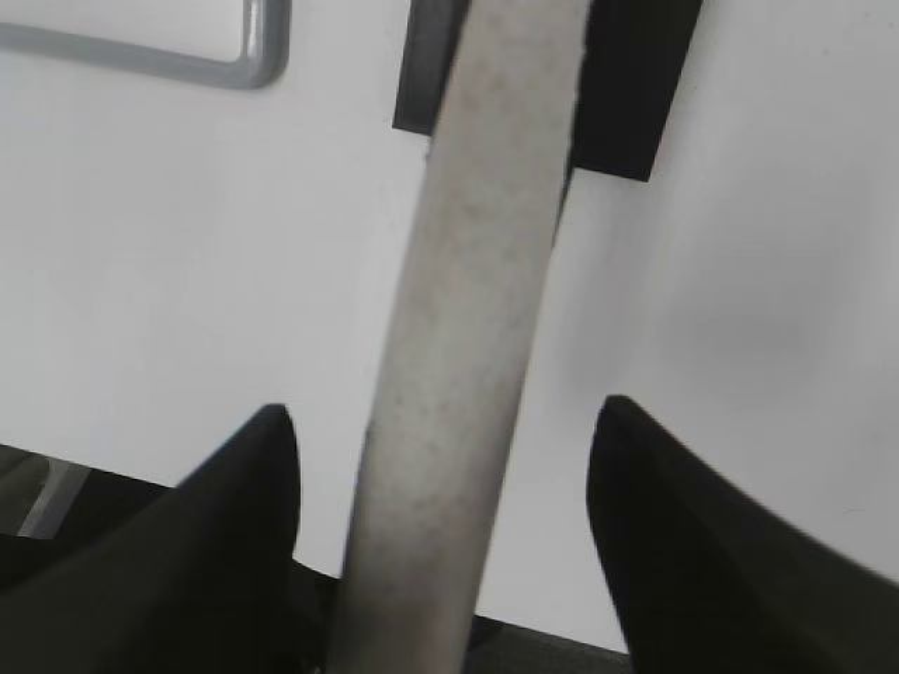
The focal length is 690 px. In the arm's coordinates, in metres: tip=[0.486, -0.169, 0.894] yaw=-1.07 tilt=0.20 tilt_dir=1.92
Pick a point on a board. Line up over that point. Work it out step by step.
Board: at (259, 63)
Spot straight below the gripper: (445, 456)
Gap right in the image ≈ -0.073 m
Gap up in the image ≈ 0.058 m
Image right, in the arm's axes = (cos(yaw), sin(yaw)) = (cos(-1.07), sin(-1.07)) = (0.480, -0.877)
Image up, in the arm's axes = (-sin(yaw), cos(yaw)) = (0.877, 0.480)
Move = gap right * image right + gap up * image up = -0.073 * (0.480, -0.877) + 0.058 * (0.877, 0.480) = (0.016, 0.092) m
Target = tip + move = (0.486, -0.169) + (0.016, 0.092) = (0.502, -0.077) m
Length of the move = sqrt(0.016^2 + 0.092^2) = 0.093 m
Lined up to begin with (within 0.02 m)? 0.093 >= 0.02, so no
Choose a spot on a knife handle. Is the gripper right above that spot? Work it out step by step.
Knife handle: at (476, 281)
Spot straight below the gripper: (445, 456)
Gap right in the image ≈ 0.009 m
Gap up in the image ≈ 0.045 m
Image right, in the arm's axes = (cos(yaw), sin(yaw)) = (cos(-1.07), sin(-1.07)) = (0.480, -0.877)
Image up, in the arm's axes = (-sin(yaw), cos(yaw)) = (0.877, 0.480)
Move = gap right * image right + gap up * image up = 0.009 * (0.480, -0.877) + 0.045 * (0.877, 0.480) = (0.044, 0.014) m
Target = tip + move = (0.486, -0.169) + (0.044, 0.014) = (0.530, -0.155) m
Length of the move = sqrt(0.044^2 + 0.014^2) = 0.046 m
Lined up (within 0.02 m)? 0.046 >= 0.02, so no
